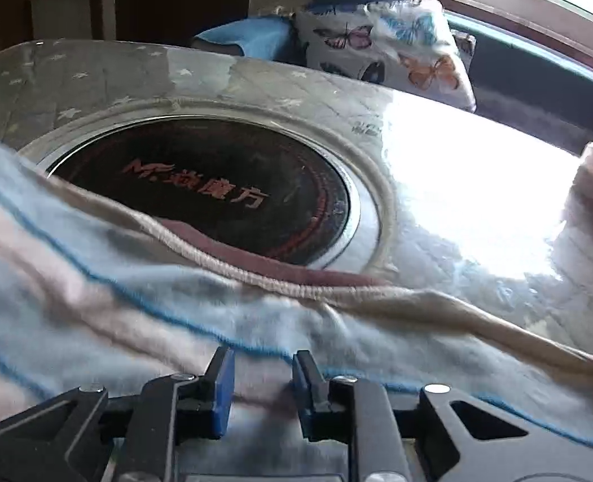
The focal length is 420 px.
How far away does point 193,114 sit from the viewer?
39.5 cm

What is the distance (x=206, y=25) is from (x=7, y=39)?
5.068 ft

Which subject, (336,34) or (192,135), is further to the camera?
(336,34)

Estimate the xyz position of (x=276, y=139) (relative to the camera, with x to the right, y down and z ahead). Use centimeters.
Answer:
(-1.7, -9.1, 36.9)

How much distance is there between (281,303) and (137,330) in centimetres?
7.0

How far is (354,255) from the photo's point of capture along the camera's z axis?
0.256m

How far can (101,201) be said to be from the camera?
22.2 centimetres

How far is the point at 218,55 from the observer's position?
1.881 feet

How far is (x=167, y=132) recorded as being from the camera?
359 millimetres

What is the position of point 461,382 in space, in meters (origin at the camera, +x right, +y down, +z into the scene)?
(0.073, 0.060, 0.166)

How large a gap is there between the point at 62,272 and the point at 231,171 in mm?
165

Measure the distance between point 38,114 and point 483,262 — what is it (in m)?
0.435

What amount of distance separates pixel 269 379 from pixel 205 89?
379 millimetres

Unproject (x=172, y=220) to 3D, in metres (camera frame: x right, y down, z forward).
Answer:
(-0.080, -0.014, 0.262)

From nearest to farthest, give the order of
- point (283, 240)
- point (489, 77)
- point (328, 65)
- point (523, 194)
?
point (283, 240), point (523, 194), point (328, 65), point (489, 77)

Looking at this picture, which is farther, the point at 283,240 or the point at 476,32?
the point at 476,32

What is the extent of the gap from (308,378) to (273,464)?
0.045 metres

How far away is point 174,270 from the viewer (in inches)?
7.99

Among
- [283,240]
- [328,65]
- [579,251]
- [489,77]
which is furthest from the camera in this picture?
[489,77]

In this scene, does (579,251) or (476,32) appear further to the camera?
(476,32)

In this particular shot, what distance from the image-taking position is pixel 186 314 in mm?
187

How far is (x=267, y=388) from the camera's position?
0.159 m

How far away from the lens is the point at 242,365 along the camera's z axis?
0.168 meters
